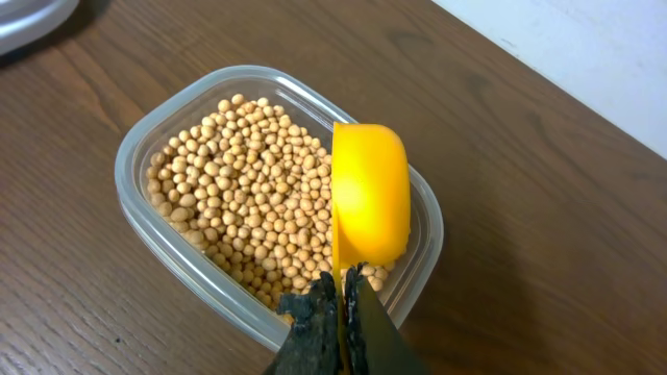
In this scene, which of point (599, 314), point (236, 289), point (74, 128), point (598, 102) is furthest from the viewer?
point (598, 102)

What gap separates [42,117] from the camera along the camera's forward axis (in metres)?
0.229

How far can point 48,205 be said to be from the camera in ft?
0.679

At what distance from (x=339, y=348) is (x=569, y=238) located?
0.323 m

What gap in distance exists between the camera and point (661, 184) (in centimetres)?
36.5

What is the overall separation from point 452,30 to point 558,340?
0.323 m

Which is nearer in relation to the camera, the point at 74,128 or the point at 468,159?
the point at 74,128

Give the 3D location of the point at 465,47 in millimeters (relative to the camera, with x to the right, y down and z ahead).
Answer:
(152, -155, 378)

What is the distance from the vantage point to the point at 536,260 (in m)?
0.283

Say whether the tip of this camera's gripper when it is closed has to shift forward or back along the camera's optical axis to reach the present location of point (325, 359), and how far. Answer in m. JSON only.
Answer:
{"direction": "back", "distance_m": 0.037}

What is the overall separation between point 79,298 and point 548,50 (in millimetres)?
473

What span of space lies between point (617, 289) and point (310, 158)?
11.63 inches

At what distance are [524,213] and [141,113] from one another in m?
0.328

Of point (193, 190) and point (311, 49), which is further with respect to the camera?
point (311, 49)

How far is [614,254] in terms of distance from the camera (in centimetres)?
30.7

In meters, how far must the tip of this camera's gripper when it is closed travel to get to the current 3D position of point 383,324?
0.030

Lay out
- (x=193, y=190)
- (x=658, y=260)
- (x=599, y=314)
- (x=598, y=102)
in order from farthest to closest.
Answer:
(x=598, y=102), (x=658, y=260), (x=599, y=314), (x=193, y=190)

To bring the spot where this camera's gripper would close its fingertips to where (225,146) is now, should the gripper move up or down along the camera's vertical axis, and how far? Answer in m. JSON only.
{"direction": "up", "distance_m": 0.057}

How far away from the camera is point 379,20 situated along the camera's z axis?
0.360 m

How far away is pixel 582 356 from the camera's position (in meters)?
0.256

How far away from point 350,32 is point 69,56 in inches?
9.50

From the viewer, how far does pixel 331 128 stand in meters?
0.204

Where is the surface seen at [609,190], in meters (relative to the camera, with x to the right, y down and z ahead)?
(0.285, 0.005, 0.343)

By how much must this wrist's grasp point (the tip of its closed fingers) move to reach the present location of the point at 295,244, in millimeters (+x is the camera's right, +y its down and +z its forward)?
(-20, -1, 98)

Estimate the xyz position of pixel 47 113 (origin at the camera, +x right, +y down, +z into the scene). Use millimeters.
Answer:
(-195, -50, 231)

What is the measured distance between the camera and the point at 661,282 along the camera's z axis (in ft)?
1.006
